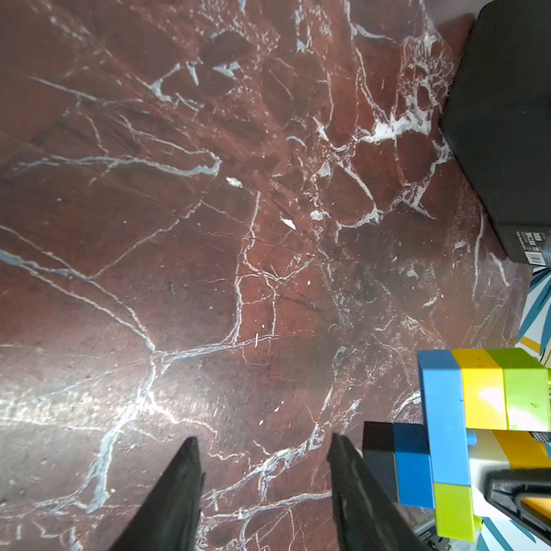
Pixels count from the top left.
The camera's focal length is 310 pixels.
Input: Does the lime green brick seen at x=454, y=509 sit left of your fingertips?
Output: no
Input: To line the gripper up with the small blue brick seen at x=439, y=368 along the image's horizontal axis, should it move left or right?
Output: right
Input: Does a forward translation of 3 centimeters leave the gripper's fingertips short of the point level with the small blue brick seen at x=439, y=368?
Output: yes
